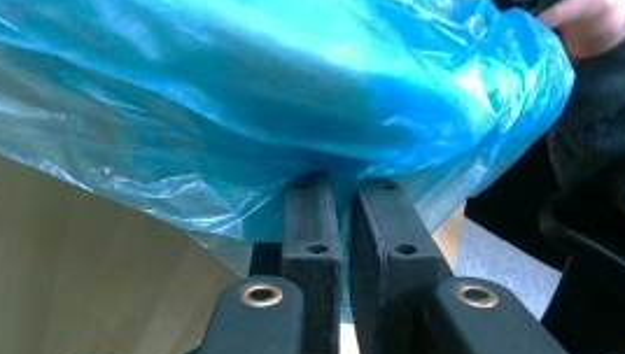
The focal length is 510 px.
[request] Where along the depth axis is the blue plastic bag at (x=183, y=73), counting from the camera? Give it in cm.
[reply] 9.3 centimetres
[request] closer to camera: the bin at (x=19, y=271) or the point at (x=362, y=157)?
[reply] The point at (x=362, y=157)
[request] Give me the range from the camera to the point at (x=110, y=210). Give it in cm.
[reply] 11.2 centimetres
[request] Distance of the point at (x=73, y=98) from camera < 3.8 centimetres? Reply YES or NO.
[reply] NO
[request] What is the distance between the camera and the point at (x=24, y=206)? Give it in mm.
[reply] 124 millimetres
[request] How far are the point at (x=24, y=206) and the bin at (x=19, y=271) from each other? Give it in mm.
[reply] 27 millimetres
